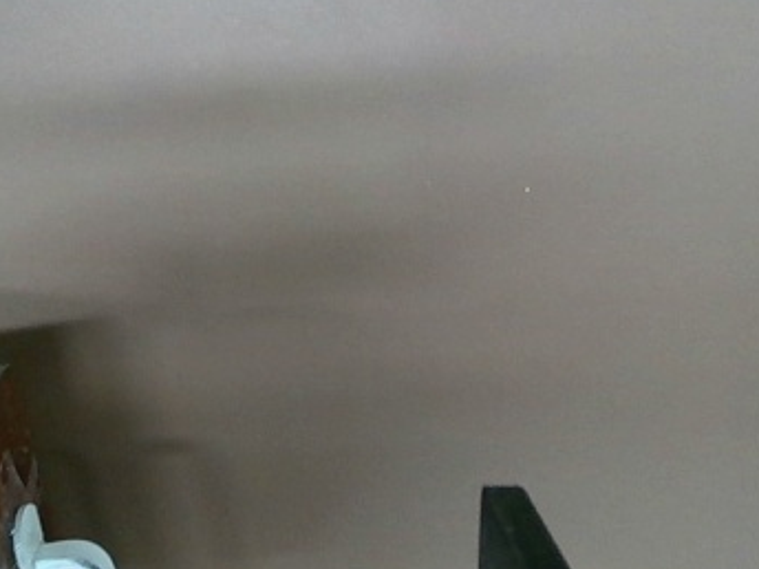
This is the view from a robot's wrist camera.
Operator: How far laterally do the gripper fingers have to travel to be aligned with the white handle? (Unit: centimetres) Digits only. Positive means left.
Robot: +9.3
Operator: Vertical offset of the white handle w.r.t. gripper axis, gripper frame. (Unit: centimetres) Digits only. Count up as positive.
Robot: -14.2
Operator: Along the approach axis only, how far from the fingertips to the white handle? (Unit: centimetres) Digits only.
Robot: 18.5
